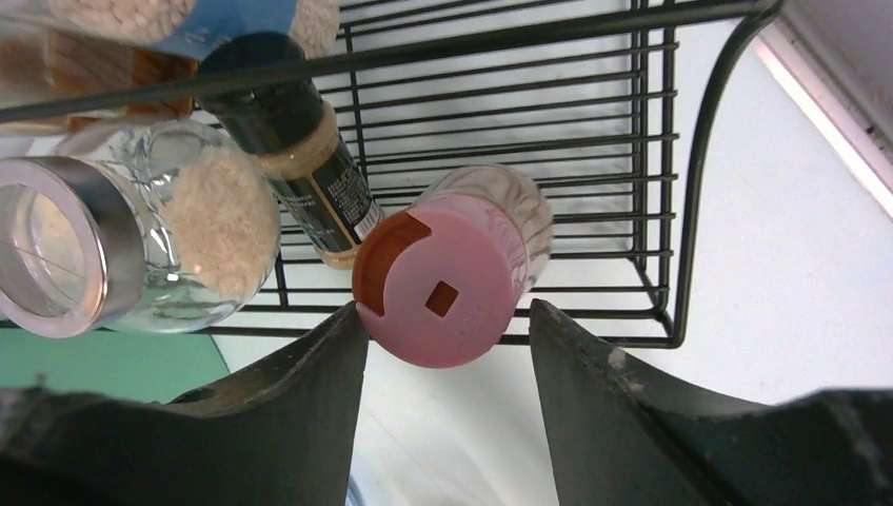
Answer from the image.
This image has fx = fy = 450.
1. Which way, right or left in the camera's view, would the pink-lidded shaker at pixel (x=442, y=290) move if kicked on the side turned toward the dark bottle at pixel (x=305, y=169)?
right
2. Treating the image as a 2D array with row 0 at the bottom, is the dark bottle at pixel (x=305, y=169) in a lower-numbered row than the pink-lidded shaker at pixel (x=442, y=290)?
no
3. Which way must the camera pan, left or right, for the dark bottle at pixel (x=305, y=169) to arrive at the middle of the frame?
left
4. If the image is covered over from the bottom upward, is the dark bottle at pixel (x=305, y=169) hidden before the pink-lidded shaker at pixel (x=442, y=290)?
no
